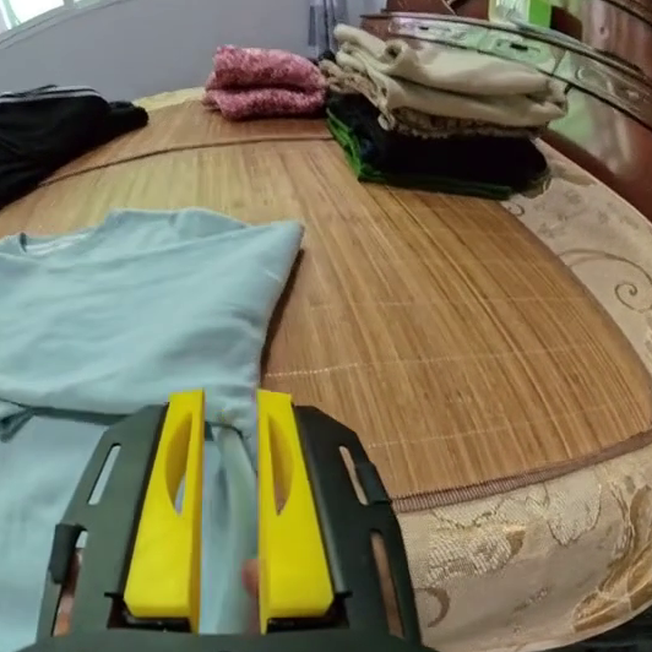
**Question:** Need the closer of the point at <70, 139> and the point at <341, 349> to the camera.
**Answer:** the point at <341, 349>

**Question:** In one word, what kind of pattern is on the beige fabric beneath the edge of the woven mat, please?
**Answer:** Floral

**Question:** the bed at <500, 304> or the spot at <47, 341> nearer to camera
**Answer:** the spot at <47, 341>

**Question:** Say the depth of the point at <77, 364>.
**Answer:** 277 mm

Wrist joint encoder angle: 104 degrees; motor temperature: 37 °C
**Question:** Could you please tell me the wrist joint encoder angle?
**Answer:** The wrist joint encoder angle is 104 degrees.

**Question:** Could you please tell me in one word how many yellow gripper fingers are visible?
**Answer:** Two

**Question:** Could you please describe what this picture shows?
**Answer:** A gripper with yellow fingers is at a light blue garment on a woven mat, with black clothing and stacks of folded pink, beige and dark fabric items further back.

